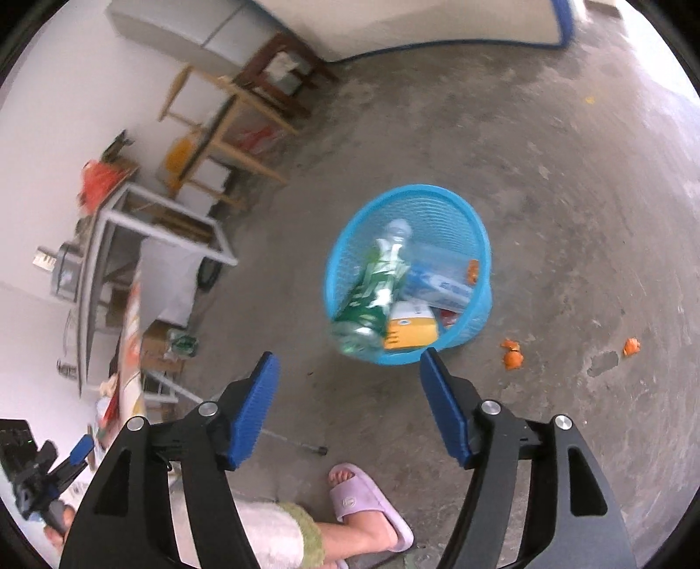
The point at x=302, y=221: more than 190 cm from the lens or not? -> no
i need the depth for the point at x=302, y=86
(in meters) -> approx. 1.38 m
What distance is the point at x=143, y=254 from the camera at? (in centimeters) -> approx. 133 cm
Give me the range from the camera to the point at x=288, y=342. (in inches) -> approx. 30 in
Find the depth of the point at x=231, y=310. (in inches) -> approx. 43 in
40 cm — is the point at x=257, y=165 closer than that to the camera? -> no
